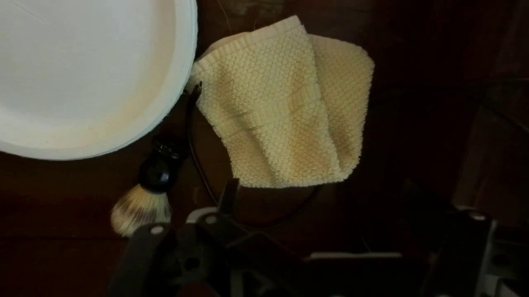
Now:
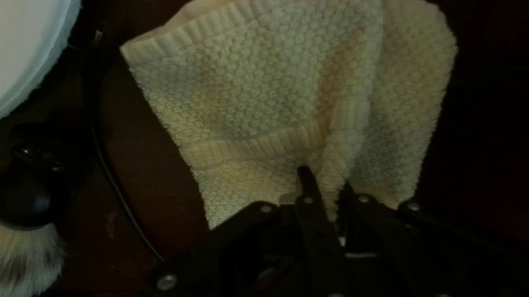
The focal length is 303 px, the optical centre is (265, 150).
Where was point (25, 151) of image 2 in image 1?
[160, 147]
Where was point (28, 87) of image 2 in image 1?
[165, 114]
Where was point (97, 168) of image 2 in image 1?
[189, 158]
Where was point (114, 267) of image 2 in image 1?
hidden
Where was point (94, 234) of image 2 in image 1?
[185, 201]
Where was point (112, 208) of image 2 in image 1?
[197, 184]
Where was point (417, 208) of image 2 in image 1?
on the gripper
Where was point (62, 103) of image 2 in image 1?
[172, 121]
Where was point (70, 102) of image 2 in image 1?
[176, 120]
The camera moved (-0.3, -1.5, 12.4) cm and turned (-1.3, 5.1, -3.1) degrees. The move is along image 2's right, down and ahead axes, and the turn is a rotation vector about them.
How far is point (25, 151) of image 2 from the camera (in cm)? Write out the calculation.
Match in image 1: (160, 147)
Lens distortion: small
Without the rotation = (160, 147) rotated by (1.3, -5.1, 3.1) degrees = (129, 133)
Shift in x = 129 - 25 = 104 px
Pixels from centre = 129 - 265 = -136 px
Depth = (focal length × move right - pixels from centre × move ahead) / shift = (303 × (-0.3) - (-136) × 12.4) / 104 = (-90.9 - (-1686.4)) / 104 = 1595.5 / 104 = 15.3 cm
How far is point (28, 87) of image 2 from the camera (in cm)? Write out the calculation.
Match in image 1: (165, 114)
Lens distortion: small
Without the rotation = (165, 114) rotated by (1.3, -5.1, 3.1) degrees = (136, 99)
Shift in x = 136 - 28 = 108 px
Pixels from centre = 136 - 265 = -129 px
Depth = (focal length × move right - pixels from centre × move ahead) / shift = (303 × (-0.3) - (-129) × 12.4) / 108 = (-90.9 - (-1599.6)) / 108 = 1508.7 / 108 = 14.0 cm
